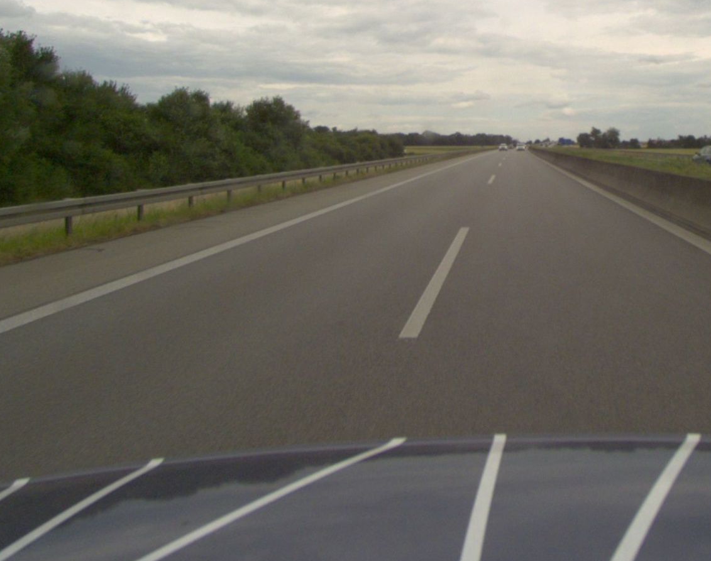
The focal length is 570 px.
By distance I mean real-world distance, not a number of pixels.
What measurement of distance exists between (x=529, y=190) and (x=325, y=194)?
716 cm

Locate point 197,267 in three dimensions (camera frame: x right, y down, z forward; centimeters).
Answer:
(-211, -26, 917)

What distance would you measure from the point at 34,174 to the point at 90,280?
31.9m

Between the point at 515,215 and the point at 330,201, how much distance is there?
23.2 feet

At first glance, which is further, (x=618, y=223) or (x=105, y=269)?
(x=618, y=223)

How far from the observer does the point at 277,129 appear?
243 ft

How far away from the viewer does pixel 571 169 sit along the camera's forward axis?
28309 millimetres

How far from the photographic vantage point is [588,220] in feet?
35.8

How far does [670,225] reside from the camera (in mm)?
9714

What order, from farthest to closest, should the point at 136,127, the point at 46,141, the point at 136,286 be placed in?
the point at 136,127 → the point at 46,141 → the point at 136,286

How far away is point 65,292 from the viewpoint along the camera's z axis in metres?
8.25

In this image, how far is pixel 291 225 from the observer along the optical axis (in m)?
13.0

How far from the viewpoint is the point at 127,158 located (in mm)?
44904

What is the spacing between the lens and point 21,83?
40.4 m

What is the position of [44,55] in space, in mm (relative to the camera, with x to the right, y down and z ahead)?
(-20402, -15465, 42804)

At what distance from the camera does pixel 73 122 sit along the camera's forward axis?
1712 inches

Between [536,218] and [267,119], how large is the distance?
74.8 metres

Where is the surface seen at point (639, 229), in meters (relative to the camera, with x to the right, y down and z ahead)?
(5.09, -0.78, 9.54)

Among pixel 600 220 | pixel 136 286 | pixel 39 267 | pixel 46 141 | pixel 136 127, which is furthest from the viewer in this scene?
pixel 136 127

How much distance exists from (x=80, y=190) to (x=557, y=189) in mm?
33296

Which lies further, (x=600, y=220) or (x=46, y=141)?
(x=46, y=141)

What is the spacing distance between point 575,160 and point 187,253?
22.9 metres

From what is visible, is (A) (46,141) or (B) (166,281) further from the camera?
(A) (46,141)
